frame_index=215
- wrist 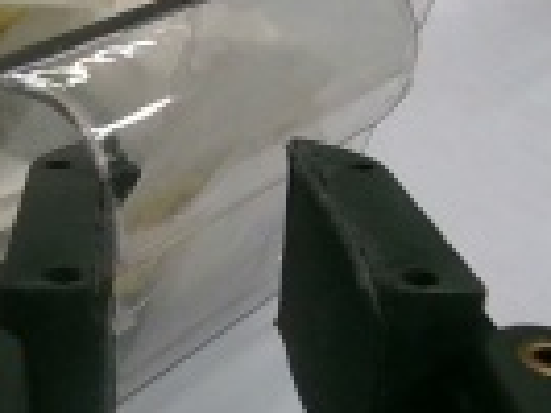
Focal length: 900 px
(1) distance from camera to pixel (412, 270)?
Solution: 3.1 inches, roughly.
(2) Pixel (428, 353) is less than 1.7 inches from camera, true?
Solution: no
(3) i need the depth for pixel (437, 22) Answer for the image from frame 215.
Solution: It's roughly 14.1 inches from the lens.
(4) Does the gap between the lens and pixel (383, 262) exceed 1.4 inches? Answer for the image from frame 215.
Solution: yes
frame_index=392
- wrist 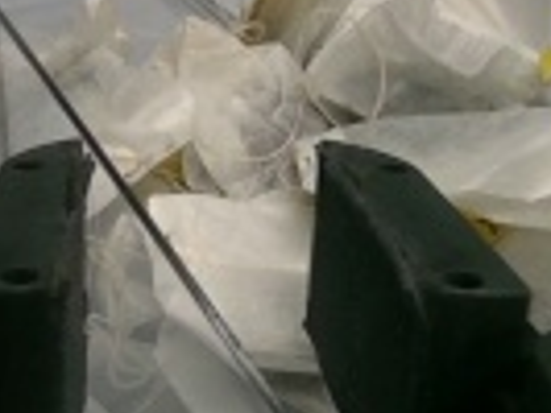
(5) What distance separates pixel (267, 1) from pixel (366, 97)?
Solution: It's about 1.4 inches.
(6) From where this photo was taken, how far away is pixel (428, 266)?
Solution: Estimated at 3.2 inches.
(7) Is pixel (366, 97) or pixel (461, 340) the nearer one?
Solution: Pixel (461, 340) is closest.
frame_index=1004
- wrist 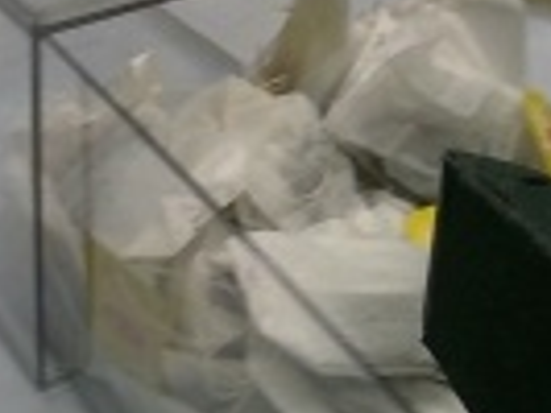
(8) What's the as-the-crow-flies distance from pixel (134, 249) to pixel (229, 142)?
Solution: About 2.1 inches apart.
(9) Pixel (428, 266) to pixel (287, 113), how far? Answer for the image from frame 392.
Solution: 4.5 inches
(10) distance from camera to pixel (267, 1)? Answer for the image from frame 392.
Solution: Close to 8.3 inches.
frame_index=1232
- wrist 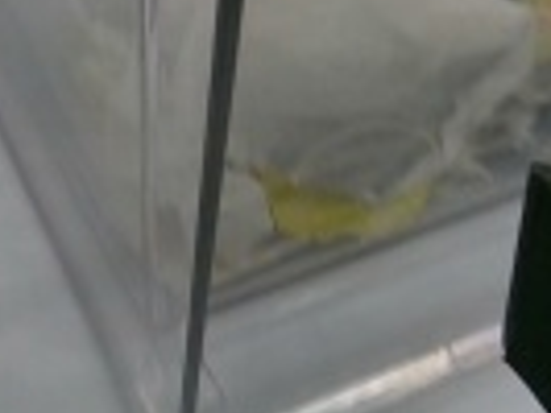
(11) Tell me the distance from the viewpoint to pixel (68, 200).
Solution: The camera is 6.6 inches from pixel (68, 200).
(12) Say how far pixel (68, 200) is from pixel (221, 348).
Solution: About 1.6 inches, straight-line.
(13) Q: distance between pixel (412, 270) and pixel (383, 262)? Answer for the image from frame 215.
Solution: Approximately 0.1 inches.
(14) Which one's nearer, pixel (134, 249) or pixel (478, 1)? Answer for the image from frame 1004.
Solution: Pixel (134, 249).
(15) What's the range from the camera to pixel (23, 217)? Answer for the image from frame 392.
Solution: 3.3 inches.
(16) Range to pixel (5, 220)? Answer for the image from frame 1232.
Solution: That's 6.6 inches.
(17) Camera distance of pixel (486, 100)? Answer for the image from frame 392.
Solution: Looks like 7.8 inches.
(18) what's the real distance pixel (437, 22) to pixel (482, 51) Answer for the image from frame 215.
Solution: Roughly 0.8 inches in a straight line.
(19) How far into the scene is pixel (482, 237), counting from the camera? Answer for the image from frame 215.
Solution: 10.5 inches or so.
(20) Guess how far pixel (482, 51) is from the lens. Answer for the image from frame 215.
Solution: Around 13.7 inches.
